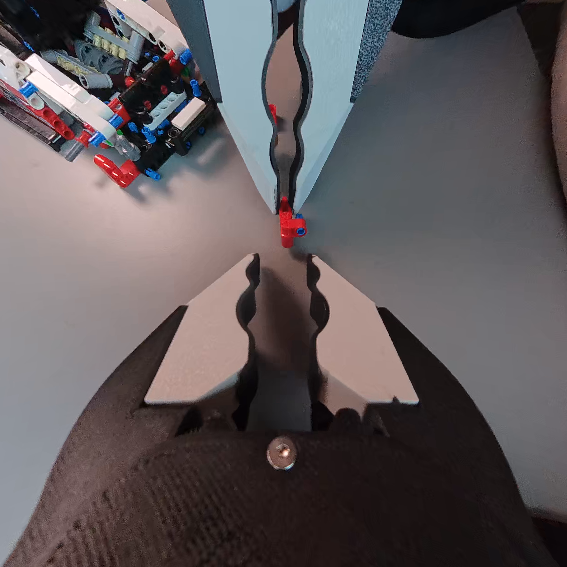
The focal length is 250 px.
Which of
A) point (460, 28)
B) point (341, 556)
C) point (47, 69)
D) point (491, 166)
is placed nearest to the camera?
point (341, 556)

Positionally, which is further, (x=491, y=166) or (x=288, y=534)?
(x=491, y=166)

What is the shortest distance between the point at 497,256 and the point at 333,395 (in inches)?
6.19

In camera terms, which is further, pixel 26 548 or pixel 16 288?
pixel 16 288

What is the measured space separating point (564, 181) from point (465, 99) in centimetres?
9.2

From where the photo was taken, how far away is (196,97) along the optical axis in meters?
0.161

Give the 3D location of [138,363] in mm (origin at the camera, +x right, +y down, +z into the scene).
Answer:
(-42, 23, 73)

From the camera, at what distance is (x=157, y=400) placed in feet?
0.208

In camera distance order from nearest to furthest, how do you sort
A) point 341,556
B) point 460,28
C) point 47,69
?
point 341,556 → point 47,69 → point 460,28

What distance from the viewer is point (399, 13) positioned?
20.3 cm

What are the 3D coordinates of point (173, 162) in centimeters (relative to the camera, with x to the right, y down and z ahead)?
(-8.0, -8.8, 18.1)

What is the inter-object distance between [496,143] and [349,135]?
10.6cm

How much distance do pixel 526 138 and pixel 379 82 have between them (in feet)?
0.379

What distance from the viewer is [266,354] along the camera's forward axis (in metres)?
0.144

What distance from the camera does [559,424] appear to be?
0.434 ft

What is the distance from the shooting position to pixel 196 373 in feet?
0.230

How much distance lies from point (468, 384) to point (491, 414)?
17 mm

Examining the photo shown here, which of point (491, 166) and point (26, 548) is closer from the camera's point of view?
point (26, 548)

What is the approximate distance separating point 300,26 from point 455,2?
8.01 inches

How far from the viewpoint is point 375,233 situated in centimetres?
16.4

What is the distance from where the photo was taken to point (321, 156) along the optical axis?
0.131 meters

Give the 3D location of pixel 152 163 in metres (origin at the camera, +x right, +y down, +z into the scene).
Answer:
(-0.091, -0.083, 0.172)

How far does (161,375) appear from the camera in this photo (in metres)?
0.069
